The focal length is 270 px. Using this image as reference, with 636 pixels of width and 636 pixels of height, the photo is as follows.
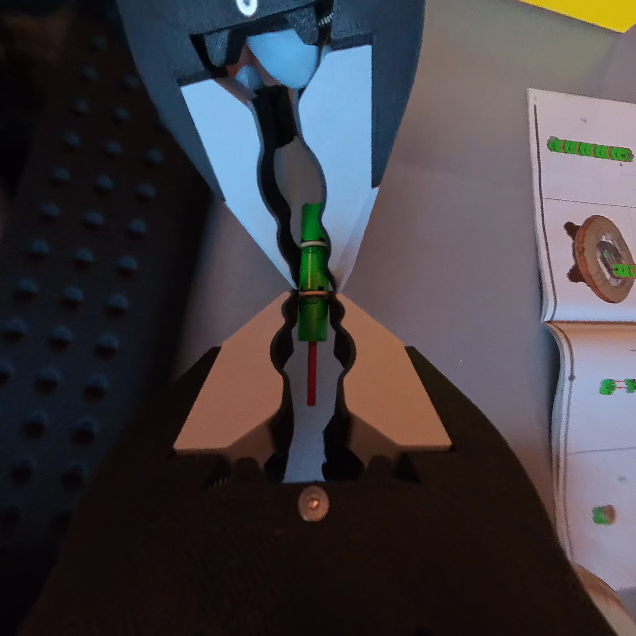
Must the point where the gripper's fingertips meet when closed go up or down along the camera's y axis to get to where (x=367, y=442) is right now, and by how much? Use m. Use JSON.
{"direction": "down", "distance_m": 0.045}

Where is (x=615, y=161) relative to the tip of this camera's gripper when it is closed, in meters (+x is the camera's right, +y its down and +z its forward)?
(0.255, -0.120, 0.074)

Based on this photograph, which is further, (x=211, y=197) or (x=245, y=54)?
(x=211, y=197)

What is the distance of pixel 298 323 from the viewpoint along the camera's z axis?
13.8 cm

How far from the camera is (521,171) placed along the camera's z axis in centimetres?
21.4

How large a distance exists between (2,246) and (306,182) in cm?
17.5

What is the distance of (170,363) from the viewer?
6.30 inches

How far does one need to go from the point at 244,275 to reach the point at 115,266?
0.070 meters

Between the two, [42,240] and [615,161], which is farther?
[615,161]

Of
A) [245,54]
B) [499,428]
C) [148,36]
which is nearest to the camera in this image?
[148,36]

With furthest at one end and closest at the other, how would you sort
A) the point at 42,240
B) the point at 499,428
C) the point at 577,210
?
the point at 577,210, the point at 499,428, the point at 42,240

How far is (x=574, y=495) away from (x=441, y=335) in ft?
0.498

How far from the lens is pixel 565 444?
19.2 centimetres

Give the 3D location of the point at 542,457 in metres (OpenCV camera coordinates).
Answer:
(0.163, 0.102, 0.194)

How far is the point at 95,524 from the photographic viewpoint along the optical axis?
5.1 centimetres

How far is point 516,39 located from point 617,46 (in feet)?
0.336

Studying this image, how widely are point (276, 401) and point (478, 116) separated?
0.270 metres

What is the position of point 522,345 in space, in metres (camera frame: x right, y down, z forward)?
(0.154, 0.021, 0.200)

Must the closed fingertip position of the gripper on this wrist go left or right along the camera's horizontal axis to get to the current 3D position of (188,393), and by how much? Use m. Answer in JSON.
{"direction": "left", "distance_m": 0.036}

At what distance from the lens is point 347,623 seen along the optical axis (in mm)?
38

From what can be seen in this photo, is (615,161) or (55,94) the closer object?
(55,94)

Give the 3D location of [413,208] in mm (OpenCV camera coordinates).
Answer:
(71, -82, 198)

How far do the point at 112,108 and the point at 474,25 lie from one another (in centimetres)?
28.5

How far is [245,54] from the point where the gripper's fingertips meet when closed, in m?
0.111

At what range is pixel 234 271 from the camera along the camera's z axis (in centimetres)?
17.6

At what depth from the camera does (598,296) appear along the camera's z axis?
0.206 meters

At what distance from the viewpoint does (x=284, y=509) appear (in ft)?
0.162
